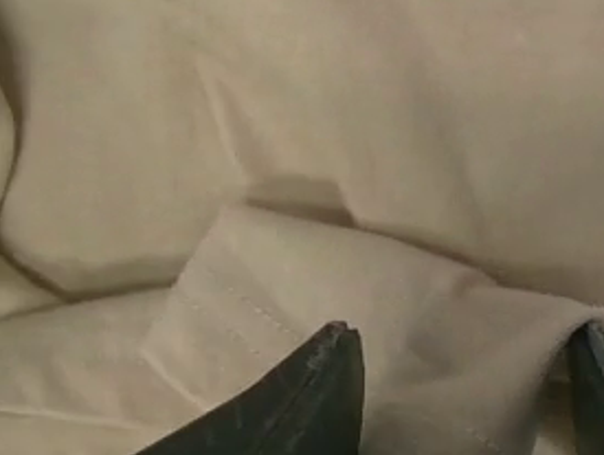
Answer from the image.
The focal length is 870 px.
Question: distance camera pixel <337, 201>
[cm]
Answer: Roughly 17.7 centimeters.

Question: distance camera pixel <262, 141>
[cm]
Answer: Roughly 18.3 centimeters.

Question: distance camera pixel <152, 69>
[cm]
Answer: Roughly 19.4 centimeters.

Question: distance camera pixel <137, 376>
[cm]
Answer: Roughly 19.1 centimeters.

Question: distance camera pixel <275, 322>
[cm]
Answer: Roughly 17.5 centimeters.

Question: distance camera pixel <598, 168>
[cm]
Answer: Roughly 15.1 centimeters.

Question: How far away from the viewer does pixel <451, 157> sit, in cm?
Answer: Roughly 16.2 centimeters.

Question: From pixel <152, 69>, how far is pixel <598, 168>, in cm?
Answer: Roughly 9.7 centimeters.

